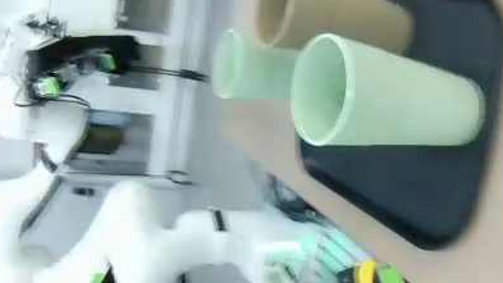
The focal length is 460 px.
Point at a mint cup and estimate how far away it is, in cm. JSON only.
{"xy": [356, 94], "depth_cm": 32.0}
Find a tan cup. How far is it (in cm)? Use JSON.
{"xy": [302, 5], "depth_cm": 41.6}
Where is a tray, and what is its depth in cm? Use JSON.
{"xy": [419, 190], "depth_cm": 45.9}
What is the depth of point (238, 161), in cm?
334.5
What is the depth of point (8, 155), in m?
3.89
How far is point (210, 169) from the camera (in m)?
3.93
